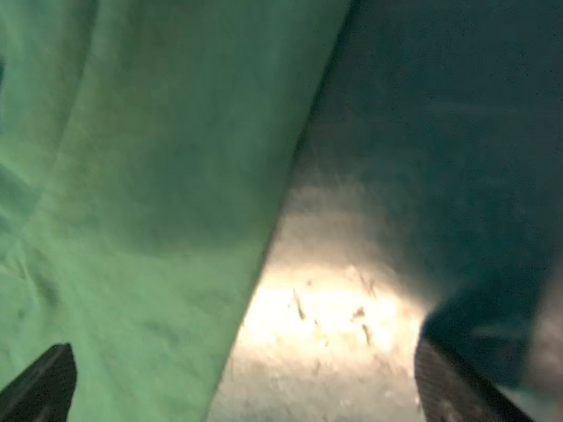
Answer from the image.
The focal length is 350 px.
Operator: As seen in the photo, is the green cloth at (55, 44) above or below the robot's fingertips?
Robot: In the photo, the green cloth at (55, 44) is above the robot's fingertips.
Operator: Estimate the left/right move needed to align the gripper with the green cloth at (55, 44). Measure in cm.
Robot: In the left-right direction, the green cloth is displaced from the claw by 5.3 centimetres to the left.
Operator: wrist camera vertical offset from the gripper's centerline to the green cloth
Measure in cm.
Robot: In the gripper frame, the vertical correction needed to align with the green cloth is 7.0 centimetres up.
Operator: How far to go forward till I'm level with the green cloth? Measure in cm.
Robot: To be level with the green cloth, the gripper must still advance 4.9 centimetres.
